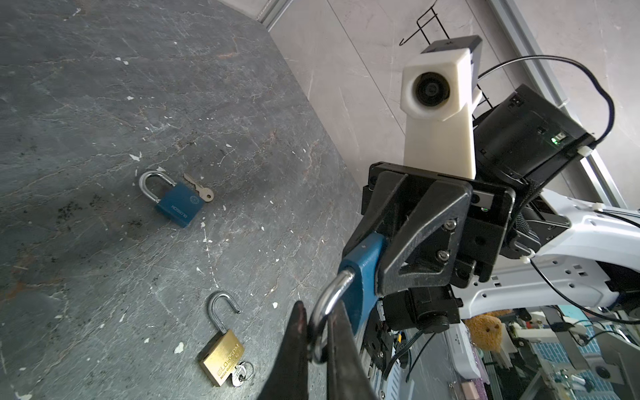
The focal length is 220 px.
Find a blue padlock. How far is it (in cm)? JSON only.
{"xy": [181, 203], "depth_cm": 23.8}
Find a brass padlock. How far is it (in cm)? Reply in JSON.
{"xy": [218, 363], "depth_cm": 20.6}
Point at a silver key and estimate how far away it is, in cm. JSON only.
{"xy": [205, 192], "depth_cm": 28.1}
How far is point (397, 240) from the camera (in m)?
0.118
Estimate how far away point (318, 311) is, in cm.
8.2
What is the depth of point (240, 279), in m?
0.267
